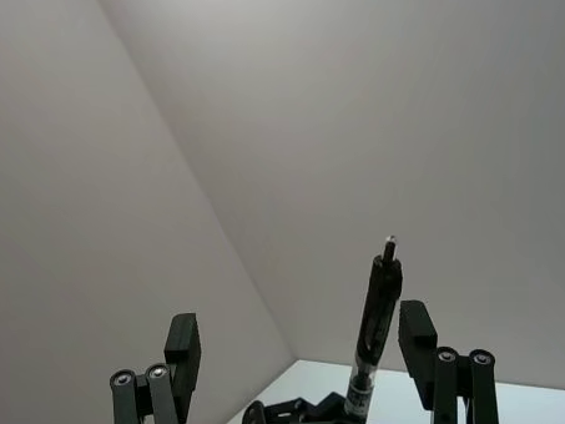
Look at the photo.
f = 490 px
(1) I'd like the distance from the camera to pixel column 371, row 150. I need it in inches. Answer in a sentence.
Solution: Seen from the camera, pixel column 371, row 150 lies at a depth of 25.6 inches.
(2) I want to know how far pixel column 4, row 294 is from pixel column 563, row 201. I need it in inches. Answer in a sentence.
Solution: The real-world distance between pixel column 4, row 294 and pixel column 563, row 201 is approximately 31.1 inches.
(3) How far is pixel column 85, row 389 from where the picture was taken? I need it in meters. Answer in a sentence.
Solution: Pixel column 85, row 389 has a depth from the camera of 0.840 meters.
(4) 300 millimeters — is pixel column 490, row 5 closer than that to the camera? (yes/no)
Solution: No
